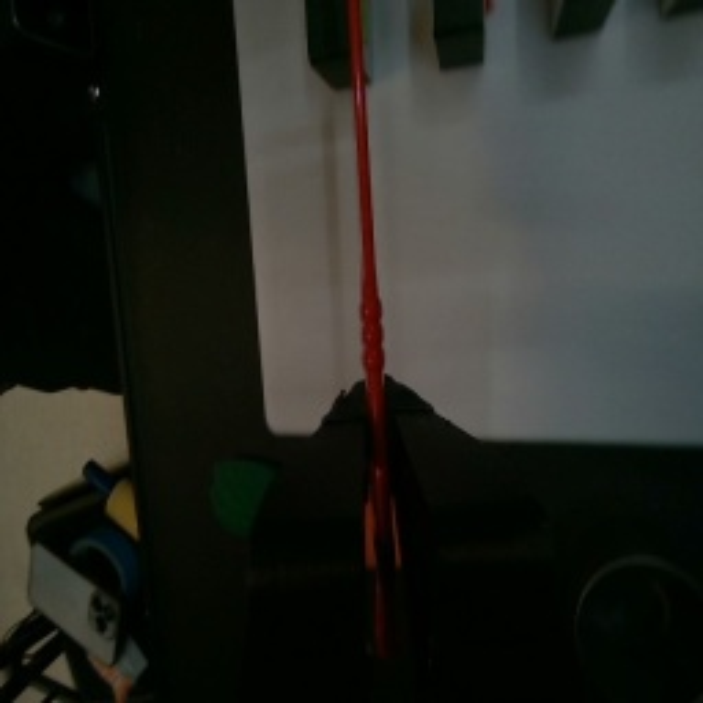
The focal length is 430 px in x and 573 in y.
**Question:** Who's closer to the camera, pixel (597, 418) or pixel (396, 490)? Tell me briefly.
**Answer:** Pixel (396, 490), I think.

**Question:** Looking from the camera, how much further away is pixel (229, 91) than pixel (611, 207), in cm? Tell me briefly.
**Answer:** 5.3cm, approximately.

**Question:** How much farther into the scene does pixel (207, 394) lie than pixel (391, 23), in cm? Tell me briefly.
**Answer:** The gap is 6.6cm.

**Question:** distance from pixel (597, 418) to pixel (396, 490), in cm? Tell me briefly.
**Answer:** Just about 14.4cm.

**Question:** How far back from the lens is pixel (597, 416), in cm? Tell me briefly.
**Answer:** The camera is 20.5cm from pixel (597, 416).

